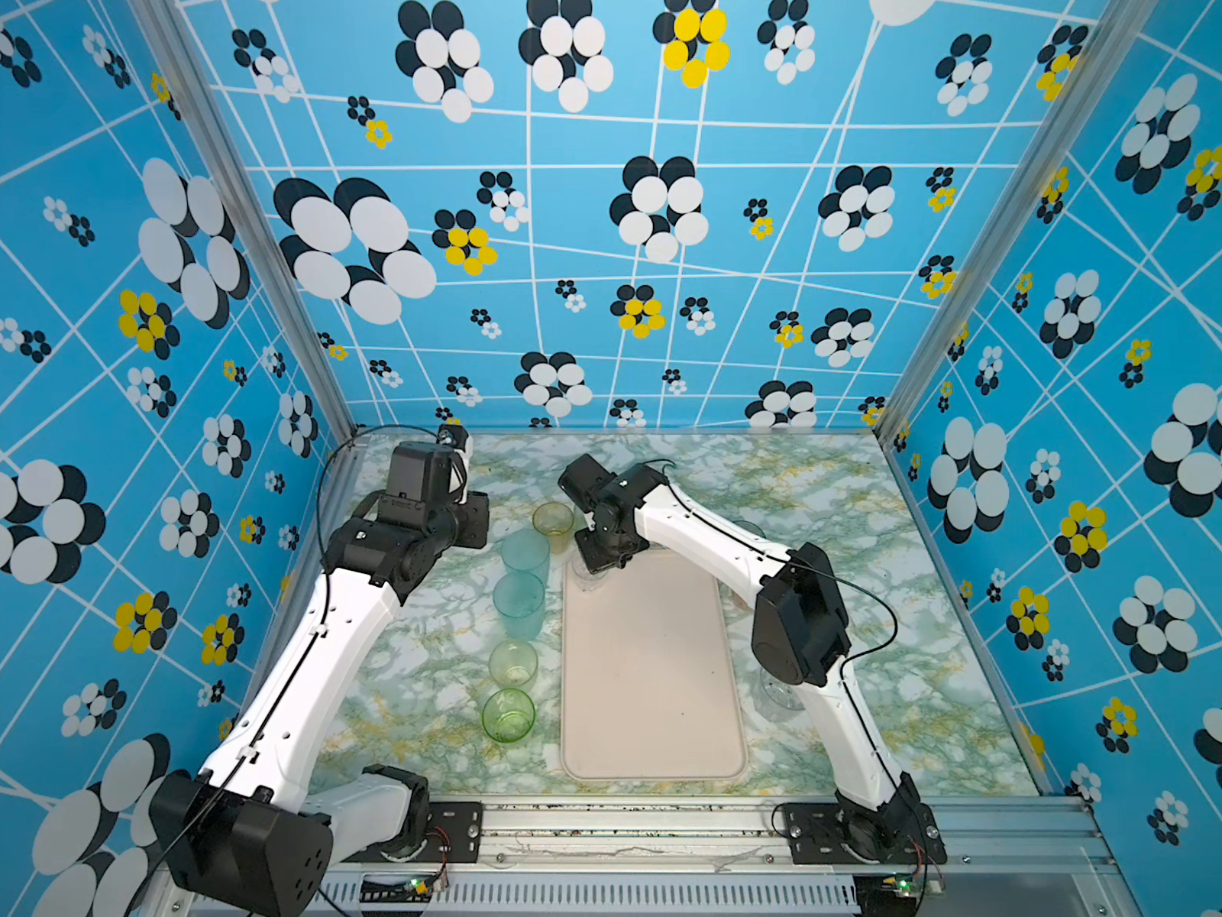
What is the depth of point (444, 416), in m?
1.24
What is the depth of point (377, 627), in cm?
49.6
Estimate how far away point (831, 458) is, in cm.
118.5
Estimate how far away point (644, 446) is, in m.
1.20
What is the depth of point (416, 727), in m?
0.84
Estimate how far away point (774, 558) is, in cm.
58.0
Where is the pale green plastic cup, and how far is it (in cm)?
(512, 663), 89.7 cm
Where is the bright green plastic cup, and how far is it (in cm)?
(508, 715), 85.3 cm
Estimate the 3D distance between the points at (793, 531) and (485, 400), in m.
0.68
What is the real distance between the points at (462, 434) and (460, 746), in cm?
47.4
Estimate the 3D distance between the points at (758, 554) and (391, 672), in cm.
62.5
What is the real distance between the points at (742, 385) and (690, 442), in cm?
16.2
